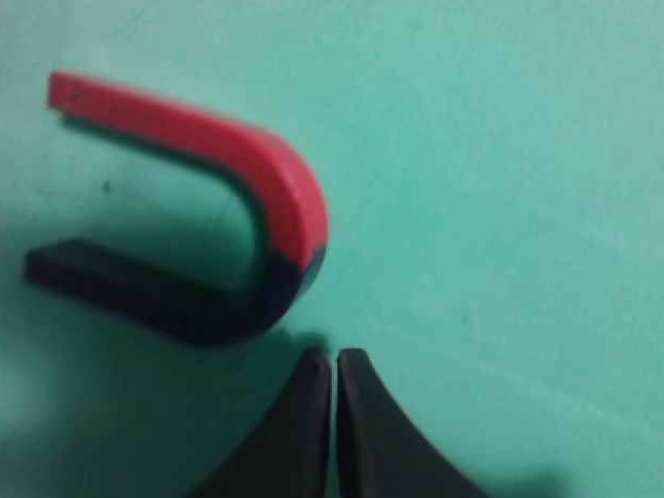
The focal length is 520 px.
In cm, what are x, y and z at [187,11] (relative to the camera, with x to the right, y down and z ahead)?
(-4.0, -6.7, 14.6)

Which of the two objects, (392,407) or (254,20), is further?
(254,20)

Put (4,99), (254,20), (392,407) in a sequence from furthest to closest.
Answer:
(4,99) → (254,20) → (392,407)

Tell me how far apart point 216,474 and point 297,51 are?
0.360ft

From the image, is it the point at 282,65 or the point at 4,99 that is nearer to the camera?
the point at 282,65

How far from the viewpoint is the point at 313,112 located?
5.68 inches

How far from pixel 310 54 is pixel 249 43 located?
0.059 ft

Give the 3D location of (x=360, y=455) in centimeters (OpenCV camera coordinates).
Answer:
(0.4, 2.9, 7.6)

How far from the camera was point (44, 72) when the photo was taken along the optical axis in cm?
16.1

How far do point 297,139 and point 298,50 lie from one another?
0.078 feet

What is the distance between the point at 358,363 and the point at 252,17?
0.097 metres

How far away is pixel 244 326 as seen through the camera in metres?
0.143

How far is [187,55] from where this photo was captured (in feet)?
0.489

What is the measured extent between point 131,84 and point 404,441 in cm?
12.9

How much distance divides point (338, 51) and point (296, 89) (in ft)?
0.050

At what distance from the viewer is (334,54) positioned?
0.139 meters

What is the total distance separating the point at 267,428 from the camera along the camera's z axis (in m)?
0.082

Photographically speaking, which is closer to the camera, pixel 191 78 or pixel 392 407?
pixel 392 407

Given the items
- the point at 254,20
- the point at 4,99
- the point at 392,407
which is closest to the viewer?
the point at 392,407

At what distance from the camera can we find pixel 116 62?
0.508ft

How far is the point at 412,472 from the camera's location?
71 millimetres

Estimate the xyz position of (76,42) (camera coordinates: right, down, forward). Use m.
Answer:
(-0.076, -0.062, 0.157)

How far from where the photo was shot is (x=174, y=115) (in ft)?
0.448
